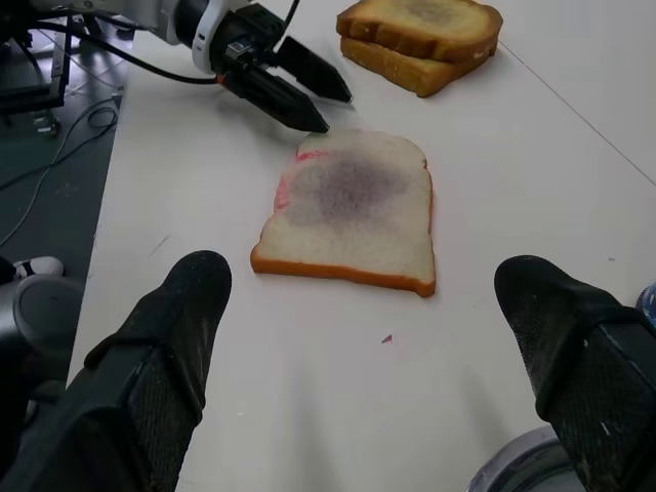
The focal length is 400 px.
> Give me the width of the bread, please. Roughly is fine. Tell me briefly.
Something like 11 cm.
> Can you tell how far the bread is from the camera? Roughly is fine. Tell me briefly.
Approximately 26 cm.
